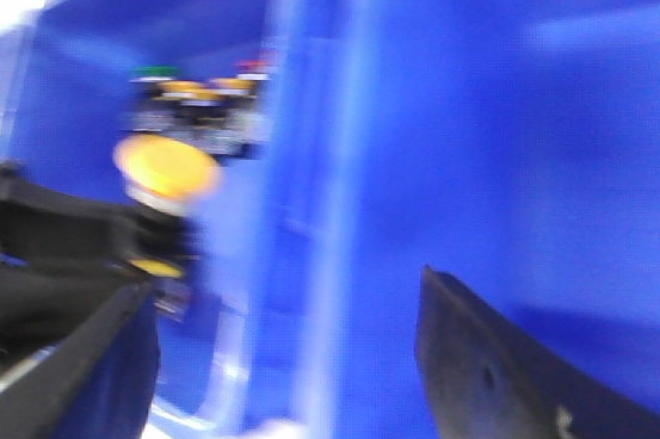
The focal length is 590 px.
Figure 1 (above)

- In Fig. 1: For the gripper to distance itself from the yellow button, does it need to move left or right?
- right
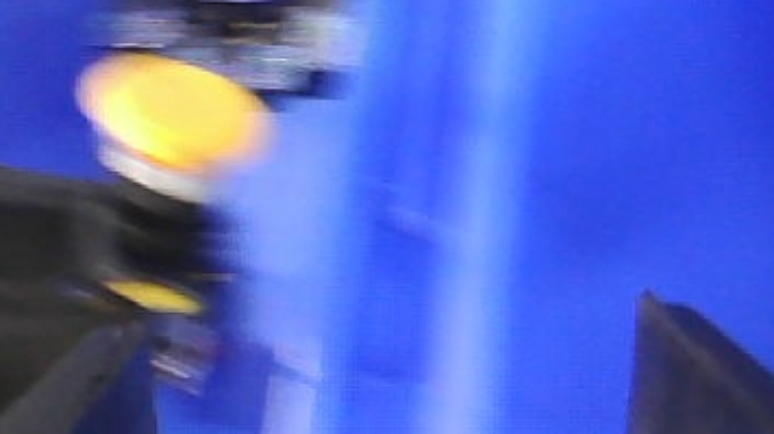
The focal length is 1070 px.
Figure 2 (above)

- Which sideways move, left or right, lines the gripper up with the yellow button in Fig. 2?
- left
